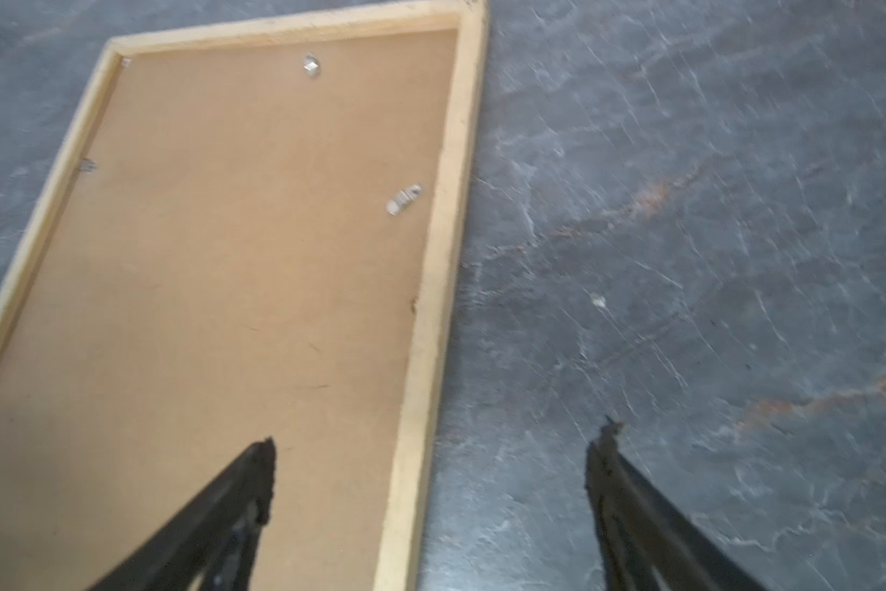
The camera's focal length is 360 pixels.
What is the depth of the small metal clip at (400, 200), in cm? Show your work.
Real size ~ 2.3 cm
Endpoints: (388, 211), (420, 185)
Apparent size = sqrt((420 - 388)**2 + (211 - 185)**2) = 41 px
Distance from the camera = focal length * real size / apparent size = 360 * 2.3 / 41 = 20.2 cm
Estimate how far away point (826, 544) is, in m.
0.14
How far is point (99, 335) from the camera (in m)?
0.24
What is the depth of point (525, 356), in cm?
18.2
